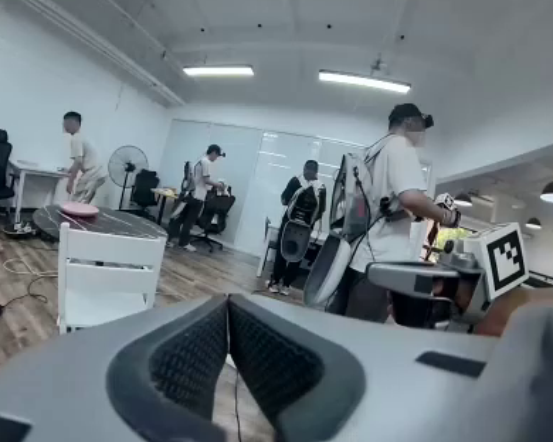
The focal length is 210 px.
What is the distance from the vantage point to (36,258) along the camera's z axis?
117.4 centimetres

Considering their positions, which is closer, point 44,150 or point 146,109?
point 44,150

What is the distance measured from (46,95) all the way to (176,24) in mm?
2465

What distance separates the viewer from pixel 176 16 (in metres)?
2.267

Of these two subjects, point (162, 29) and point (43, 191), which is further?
point (162, 29)

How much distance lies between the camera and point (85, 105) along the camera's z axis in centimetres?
219.7

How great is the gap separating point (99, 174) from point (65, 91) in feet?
5.574

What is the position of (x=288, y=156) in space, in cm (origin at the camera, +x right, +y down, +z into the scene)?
(24.0, -114.5, 375.9)

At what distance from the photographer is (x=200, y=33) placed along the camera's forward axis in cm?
270.8

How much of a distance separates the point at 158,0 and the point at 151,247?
3.856 metres

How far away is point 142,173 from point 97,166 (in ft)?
7.101

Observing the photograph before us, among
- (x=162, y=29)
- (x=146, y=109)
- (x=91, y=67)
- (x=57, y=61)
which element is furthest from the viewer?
(x=146, y=109)

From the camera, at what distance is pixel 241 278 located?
271.4 centimetres

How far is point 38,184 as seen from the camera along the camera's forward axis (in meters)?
1.836

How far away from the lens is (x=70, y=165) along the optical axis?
2.273 meters

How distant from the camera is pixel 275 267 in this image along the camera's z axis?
264.6 centimetres

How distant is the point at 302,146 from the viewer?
146.60 inches

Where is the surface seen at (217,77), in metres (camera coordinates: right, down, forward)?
(-1.139, -3.077, 3.815)

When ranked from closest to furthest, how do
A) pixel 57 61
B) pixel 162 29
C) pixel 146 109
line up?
pixel 57 61 < pixel 162 29 < pixel 146 109

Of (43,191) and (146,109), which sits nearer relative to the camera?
(43,191)

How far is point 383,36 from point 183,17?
313.8cm

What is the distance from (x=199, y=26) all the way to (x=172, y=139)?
7.826 ft

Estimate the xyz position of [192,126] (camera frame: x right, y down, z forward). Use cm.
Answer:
(-172.3, -199.0, 395.9)
